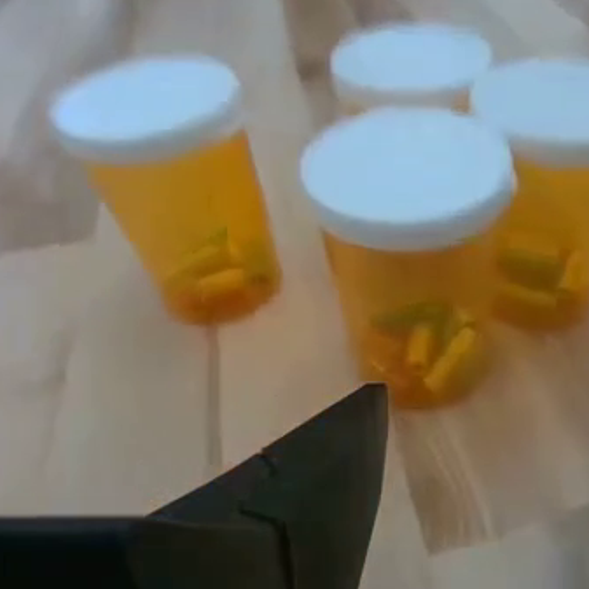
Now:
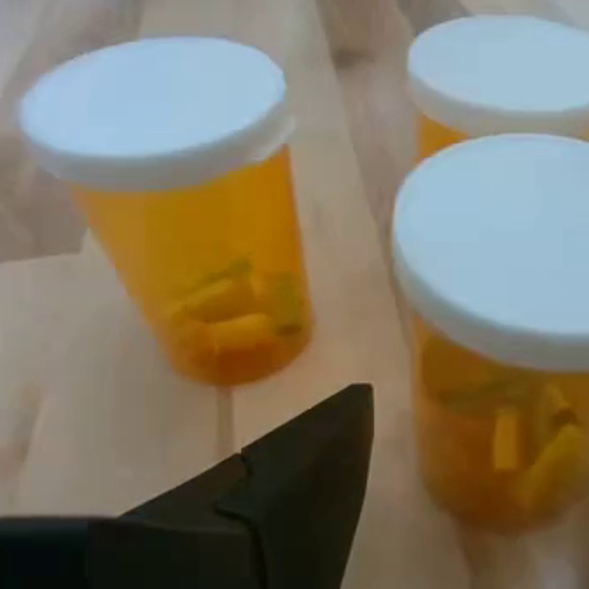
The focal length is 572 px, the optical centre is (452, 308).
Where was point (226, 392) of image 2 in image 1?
[213, 330]
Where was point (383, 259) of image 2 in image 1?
hidden
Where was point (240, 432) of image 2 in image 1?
[224, 357]
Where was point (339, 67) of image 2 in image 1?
[304, 79]
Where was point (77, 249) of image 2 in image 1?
[93, 231]
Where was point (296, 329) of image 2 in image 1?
[265, 279]
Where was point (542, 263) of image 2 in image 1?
[403, 183]
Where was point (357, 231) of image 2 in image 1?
hidden
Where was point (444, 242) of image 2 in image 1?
[339, 176]
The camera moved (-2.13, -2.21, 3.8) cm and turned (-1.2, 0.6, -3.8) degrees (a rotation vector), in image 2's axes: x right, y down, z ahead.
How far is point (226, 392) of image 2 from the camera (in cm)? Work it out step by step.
Same point in image 1: (213, 330)
Lens distortion: small
Without the rotation = (213, 330) rotated by (1.2, -0.6, 3.8) degrees = (205, 302)
Disparity in y = 302 - 392 = -90 px
Pixels from centre = 302 - 308 = -6 px
Depth = (focal length × move down - pixels from centre × move ahead) / disparity = (572 × (-2.21) - (-6) × 3.8) / (-90) = (-1264.12 - (-22.8)) / (-90) = -1241.32 / (-90) = 13.8 cm
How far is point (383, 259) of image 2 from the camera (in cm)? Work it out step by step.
Same point in image 1: hidden, so can't triangulate
Estimated depth ≈ 17.1 cm
